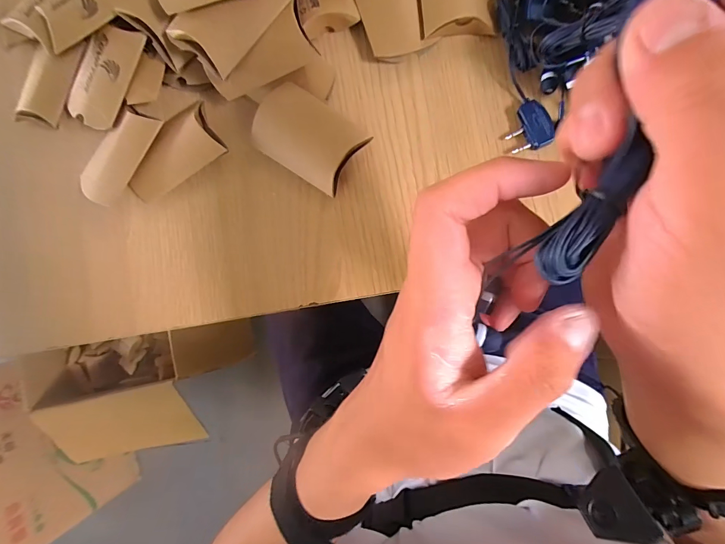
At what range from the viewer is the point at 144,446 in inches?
42.66

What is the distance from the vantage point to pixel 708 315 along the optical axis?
0.098 m

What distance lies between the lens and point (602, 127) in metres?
0.108

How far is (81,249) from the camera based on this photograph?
0.314 meters

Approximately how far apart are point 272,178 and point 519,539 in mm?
331

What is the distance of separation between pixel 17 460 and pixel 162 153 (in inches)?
38.10

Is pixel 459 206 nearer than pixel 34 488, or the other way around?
pixel 459 206

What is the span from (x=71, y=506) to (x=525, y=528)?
1.076 m

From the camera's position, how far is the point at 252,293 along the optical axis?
28.4 centimetres

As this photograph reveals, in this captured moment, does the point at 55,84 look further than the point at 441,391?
Yes

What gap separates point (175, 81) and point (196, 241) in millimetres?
138

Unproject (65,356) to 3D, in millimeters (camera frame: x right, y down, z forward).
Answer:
(-705, 200, 817)

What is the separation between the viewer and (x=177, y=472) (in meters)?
1.230

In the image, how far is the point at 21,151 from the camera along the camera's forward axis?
0.311m

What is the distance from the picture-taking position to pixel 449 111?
27.0 cm

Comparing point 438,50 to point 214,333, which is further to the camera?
point 214,333

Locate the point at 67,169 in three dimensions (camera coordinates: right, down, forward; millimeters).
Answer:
(-267, -92, 312)

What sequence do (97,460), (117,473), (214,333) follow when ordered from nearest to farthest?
(214,333)
(97,460)
(117,473)

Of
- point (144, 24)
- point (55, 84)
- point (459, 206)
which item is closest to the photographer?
point (459, 206)

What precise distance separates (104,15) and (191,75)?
0.073 metres

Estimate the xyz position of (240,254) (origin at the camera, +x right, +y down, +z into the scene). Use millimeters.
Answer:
(-102, -15, 288)

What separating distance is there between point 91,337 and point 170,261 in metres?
0.098

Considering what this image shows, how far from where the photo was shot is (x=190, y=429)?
123.6cm
